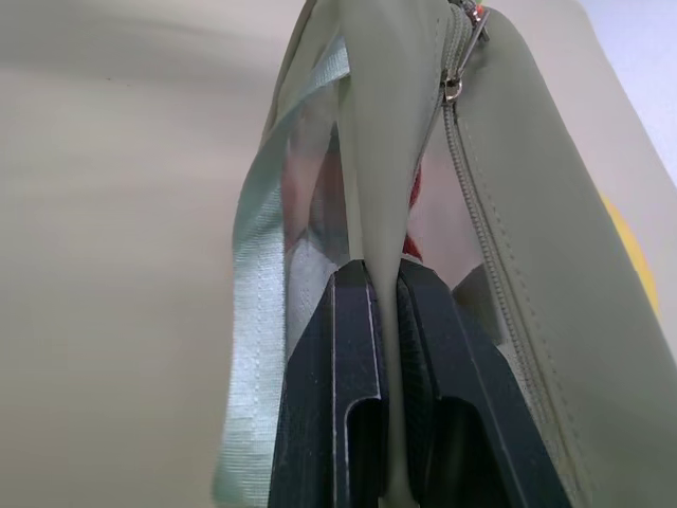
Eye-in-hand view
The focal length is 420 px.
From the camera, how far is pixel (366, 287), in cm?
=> 7.6
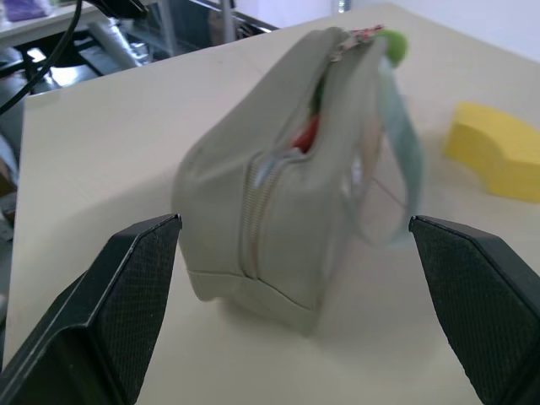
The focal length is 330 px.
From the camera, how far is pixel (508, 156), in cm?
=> 32.4
